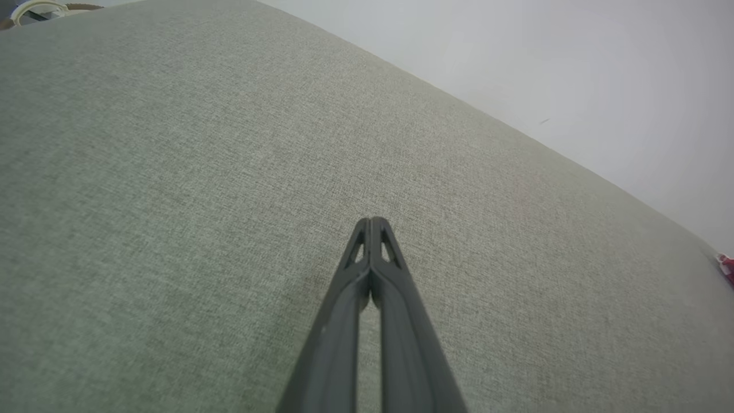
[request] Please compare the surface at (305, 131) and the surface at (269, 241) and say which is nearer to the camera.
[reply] the surface at (269, 241)
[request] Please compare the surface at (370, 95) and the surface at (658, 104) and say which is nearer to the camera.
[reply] the surface at (370, 95)
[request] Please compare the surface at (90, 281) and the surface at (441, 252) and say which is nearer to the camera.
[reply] the surface at (90, 281)
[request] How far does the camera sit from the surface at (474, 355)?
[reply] 14.3 cm
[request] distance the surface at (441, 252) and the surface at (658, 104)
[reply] 65.4 cm
